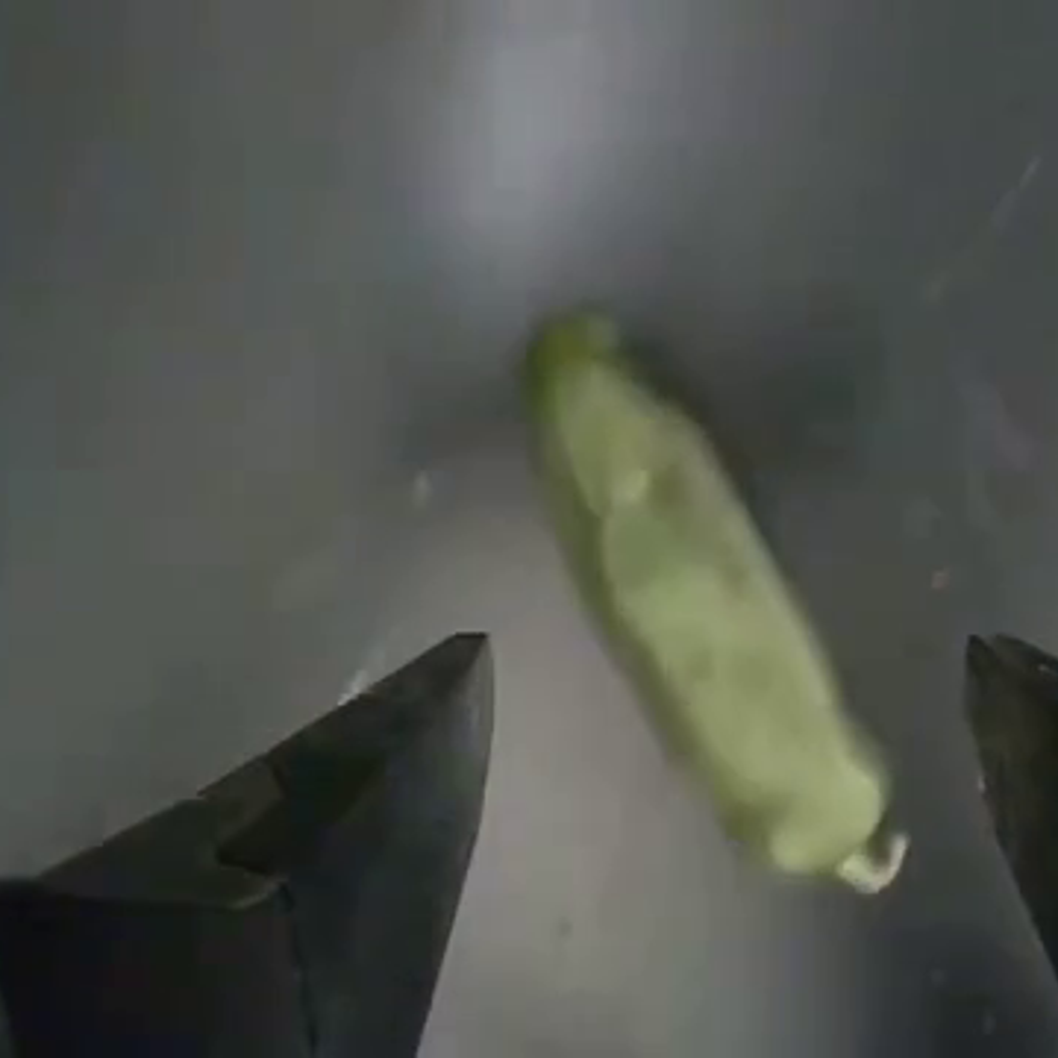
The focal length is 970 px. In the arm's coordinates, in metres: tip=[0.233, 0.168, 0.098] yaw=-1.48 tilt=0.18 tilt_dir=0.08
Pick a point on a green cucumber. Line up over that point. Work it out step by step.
Green cucumber: pixel (697, 612)
Where the gripper would land: (714, 542)
Offset right in the image ~ -0.003 m
Offset up in the image ~ -0.013 m
Image right, in the arm's axes = (cos(yaw), sin(yaw)) = (cos(-1.48), sin(-1.48)) = (0.091, -0.996)
Image up, in the arm's axes = (-sin(yaw), cos(yaw)) = (0.996, 0.091)
Move = offset right * image right + offset up * image up = -0.003 * (0.091, -0.996) + (-0.013) * (0.996, 0.091) = (-0.013, 0.002) m
Target = tip + move = (0.233, 0.168) + (-0.013, 0.002) = (0.220, 0.170) m
Length of the move = sqrt((-0.013)**2 + 0.002**2) = 0.013 m
Lined up to begin with (within 0.02 m)? 0.013 < 0.02, so yes
